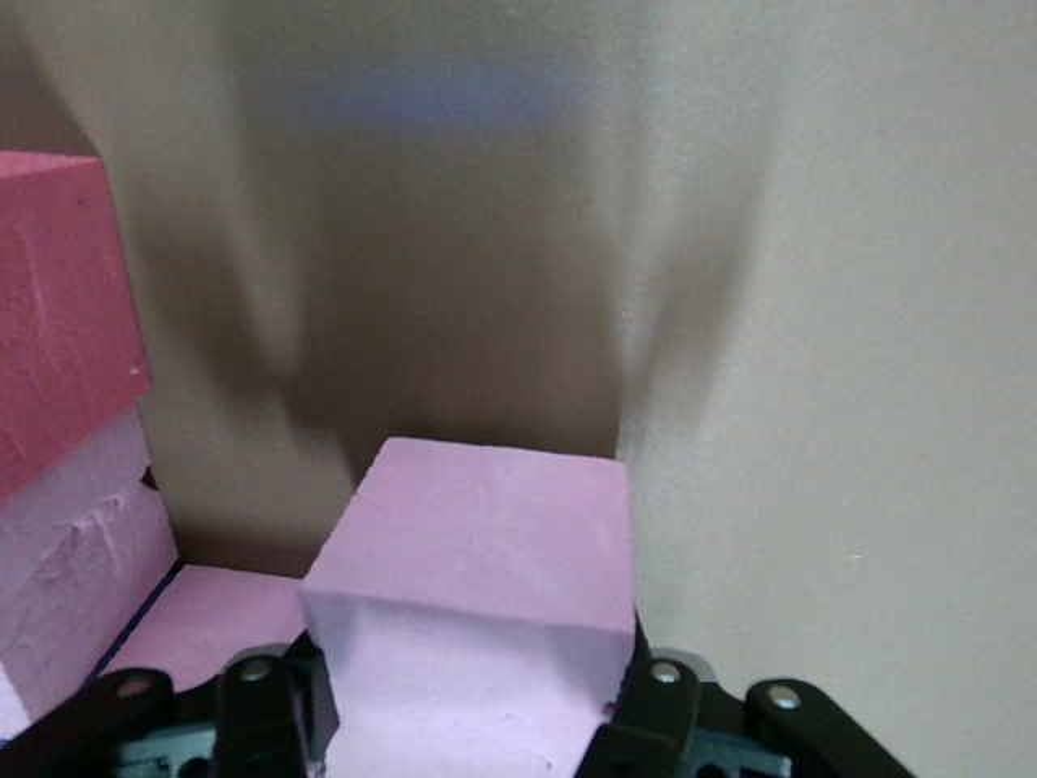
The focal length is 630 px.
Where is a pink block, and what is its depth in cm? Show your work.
Location: (470, 584)
Edges: (305, 608), (632, 608)
Size in pixels = 632 - 305 = 327 px
Real size ~ 6.1 cm
Depth = focal length * real size / size in pixels = 630 * 6.1 / 327 = 11.8 cm
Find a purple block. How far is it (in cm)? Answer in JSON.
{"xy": [88, 547], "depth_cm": 15.6}
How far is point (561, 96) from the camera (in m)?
0.131
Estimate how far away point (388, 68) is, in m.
0.131
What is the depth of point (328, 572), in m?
0.118
